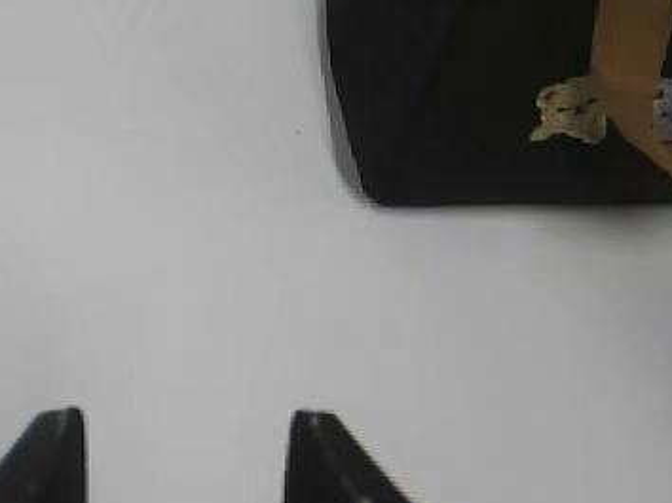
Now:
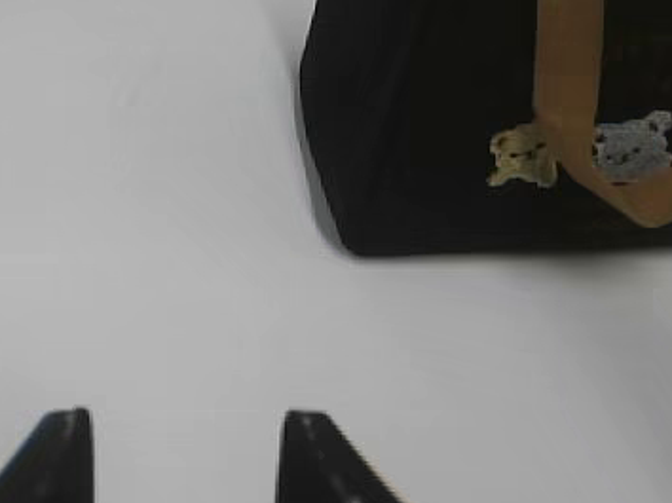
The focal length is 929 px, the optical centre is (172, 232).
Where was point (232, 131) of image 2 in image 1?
[249, 55]
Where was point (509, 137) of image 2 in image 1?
[559, 91]
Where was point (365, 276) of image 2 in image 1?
[388, 229]
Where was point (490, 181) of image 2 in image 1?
[532, 136]
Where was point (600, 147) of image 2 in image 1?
[657, 103]
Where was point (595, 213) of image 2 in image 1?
[644, 169]
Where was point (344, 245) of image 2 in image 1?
[366, 194]
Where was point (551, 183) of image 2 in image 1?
[599, 139]
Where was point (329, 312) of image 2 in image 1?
[347, 268]
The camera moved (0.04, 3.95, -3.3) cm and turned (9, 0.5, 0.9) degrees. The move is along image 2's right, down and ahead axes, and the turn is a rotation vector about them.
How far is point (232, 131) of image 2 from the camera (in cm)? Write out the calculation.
Match in image 1: (249, 55)
Lens distortion: small
Corrected for the turn = (249, 55) rotated by (-9, -0.5, -0.9) degrees = (238, 202)
Shift in y = 202 − 131 = 71 px
Pixels from centre = 202 − 232 = -30 px
Depth = (focal length × move down − pixels from centre × move ahead) / shift = (929 × 3.95 − (-30) × (-3.3)) / 71 = (3669.55 − 99) / 71 = 3570.55 / 71 = 50.3 cm
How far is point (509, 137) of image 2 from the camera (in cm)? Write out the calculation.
Match in image 1: (559, 91)
Lens distortion: small
Corrected for the turn = (559, 91) rotated by (-9, -0.5, -0.9) degrees = (544, 232)
Shift in y = 232 − 137 = 95 px
Pixels from centre = 232 − 232 = 0 px
Depth = (focal length × move down − pixels from centre × move ahead) / shift = (929 × 3.95 − 0 × (-3.3)) / 95 = (3669.55 − 0) / 95 = 3669.55 / 95 = 38.6 cm
